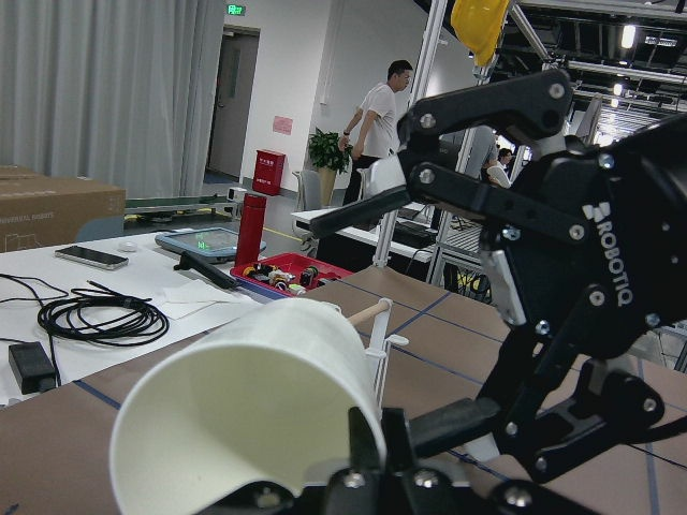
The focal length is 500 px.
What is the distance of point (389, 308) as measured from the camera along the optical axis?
2.261 ft

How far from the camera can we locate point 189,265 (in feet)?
4.391

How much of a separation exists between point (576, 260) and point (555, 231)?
15 millimetres

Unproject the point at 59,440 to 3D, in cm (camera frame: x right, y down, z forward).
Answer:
(-32.2, 20.4, 55.8)

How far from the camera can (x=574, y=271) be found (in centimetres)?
18.4

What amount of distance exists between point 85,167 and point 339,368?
4161mm

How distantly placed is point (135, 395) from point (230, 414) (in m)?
0.053

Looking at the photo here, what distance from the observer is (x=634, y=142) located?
181mm

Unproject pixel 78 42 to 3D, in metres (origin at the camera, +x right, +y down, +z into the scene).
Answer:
(-1.825, -1.486, 3.390)

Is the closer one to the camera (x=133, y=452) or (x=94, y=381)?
(x=133, y=452)

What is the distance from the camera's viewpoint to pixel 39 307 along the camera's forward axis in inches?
39.04

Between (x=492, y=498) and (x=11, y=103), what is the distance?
3905mm

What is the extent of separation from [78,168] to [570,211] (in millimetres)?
4140

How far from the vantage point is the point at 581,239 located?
0.180 meters

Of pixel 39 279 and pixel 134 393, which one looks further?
pixel 39 279

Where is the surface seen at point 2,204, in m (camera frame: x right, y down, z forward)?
(-1.726, -0.278, 2.494)

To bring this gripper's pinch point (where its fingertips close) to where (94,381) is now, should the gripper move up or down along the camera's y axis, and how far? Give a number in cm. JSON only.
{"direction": "down", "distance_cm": 10.8}

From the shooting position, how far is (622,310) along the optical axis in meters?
0.185

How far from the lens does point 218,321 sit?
109.6cm

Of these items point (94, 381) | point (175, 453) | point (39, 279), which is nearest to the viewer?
point (175, 453)

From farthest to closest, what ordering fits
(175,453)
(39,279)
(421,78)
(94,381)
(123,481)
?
(421,78) → (39,279) → (94,381) → (175,453) → (123,481)

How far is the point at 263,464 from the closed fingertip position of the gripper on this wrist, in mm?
67

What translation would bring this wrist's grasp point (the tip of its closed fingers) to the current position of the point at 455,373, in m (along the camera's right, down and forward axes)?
(0.189, 0.152, 0.753)

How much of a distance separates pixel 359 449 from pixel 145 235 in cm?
155.8

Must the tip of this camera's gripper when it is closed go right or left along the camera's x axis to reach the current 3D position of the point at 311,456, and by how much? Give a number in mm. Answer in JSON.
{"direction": "left", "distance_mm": 27}

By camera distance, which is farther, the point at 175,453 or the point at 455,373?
the point at 455,373

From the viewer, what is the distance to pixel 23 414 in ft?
1.920
